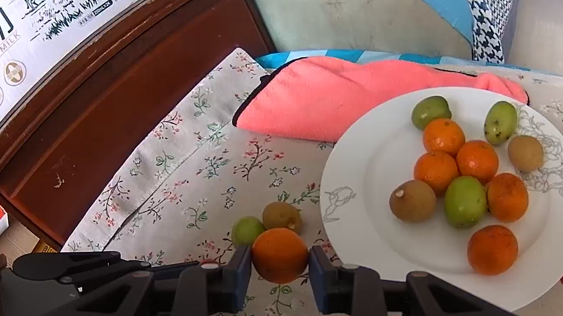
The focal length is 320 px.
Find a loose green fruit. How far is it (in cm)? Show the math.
Location: (246, 231)
Opposite edges: (234, 245), (257, 218)
Span in the image = √((257 - 234)² + (245 - 218)²) = 35 px
Actual span ≈ 2.7 cm
Depth = focal length · actual span / span in the image = 320 · 2.7 / 35 = 24.7 cm
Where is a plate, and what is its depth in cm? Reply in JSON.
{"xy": [367, 156], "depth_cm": 24.8}
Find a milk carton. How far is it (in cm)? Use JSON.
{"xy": [28, 21], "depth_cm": 26.1}
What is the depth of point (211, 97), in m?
0.406
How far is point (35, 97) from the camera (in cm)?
25.6
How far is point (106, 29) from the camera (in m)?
0.321
